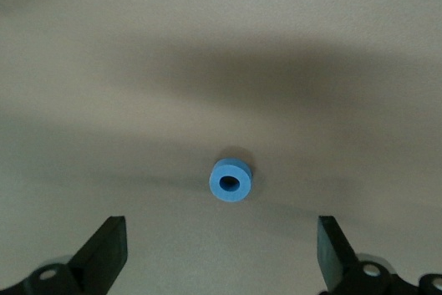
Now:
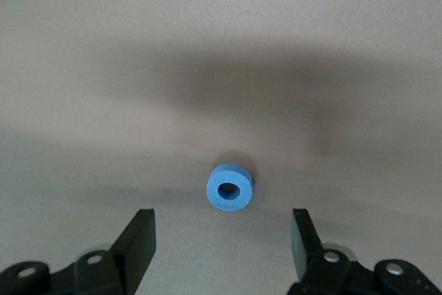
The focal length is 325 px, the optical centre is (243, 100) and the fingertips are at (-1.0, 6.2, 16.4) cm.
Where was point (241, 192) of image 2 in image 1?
[241, 185]
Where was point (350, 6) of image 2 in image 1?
[350, 2]
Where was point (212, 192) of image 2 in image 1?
[214, 184]
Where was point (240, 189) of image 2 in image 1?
[240, 182]
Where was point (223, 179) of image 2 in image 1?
[224, 172]
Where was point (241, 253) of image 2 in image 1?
[242, 241]
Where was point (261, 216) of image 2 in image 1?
[260, 206]
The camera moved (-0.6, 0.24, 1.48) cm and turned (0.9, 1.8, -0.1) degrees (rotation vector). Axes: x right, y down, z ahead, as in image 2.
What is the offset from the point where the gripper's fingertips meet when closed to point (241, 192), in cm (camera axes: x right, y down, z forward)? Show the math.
Same point in image 1: (241, 185)
Lens distortion: small
Without the rotation = (241, 185) rotated by (-0.9, -1.8, 0.1) degrees = (231, 191)
Parallax in x = 231 - 241 = -10 px
Pixels from centre = 231 - 243 = -12 px
Depth = (focal length × move right - pixels from centre × move ahead) / parallax = (325 × (-0.6) - (-12) × 1.48) / (-10) = (-195 - (-17.76)) / (-10) = -177.24 / (-10) = 17.7 cm
Right of the camera = (x - centre x) × depth / focal length = (241 - 243) × 17.7 / 325 = -0.1 cm
Down from the camera = (y - centre y) × depth / focal length = (192 - 100) × 17.7 / 325 = 5.0 cm
Offset = (right, down, depth) - fingertips = (-0.1, 5.0, 17.7) - (-1.0, 6.2, 16.4) = (0.9, -1.2, 1.3) cm
Is that point where the fingertips would close? maybe
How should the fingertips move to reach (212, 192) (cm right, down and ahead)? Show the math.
Same point in image 1: (214, 184)
Lens distortion: small
Without the rotation = (214, 184) rotated by (-0.9, -1.8, 0.1) degrees = (203, 190)
Parallax in x = 203 - 212 = -9 px, too small to triangulate
Estimated depth ≈ 17.2 cm
Right of the camera = (x - centre x) × depth / focal length = (212 - 243) × 17.2 / 325 = -1.6 cm
Down from the camera = (y - centre y) × depth / focal length = (192 - 100) × 17.2 / 325 = 4.9 cm
Offset = (right, down, depth) - fingertips = (-1.6, 4.9, 17.2) - (-1.0, 6.2, 16.4) = (-0.6, -1.3, 0.8) cm
Is that point where the fingertips would close? maybe
